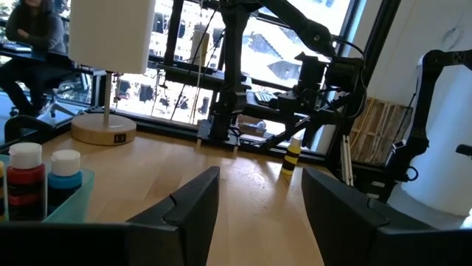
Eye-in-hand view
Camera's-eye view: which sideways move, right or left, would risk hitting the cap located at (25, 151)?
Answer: Left.
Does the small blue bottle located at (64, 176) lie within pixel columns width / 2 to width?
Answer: No.
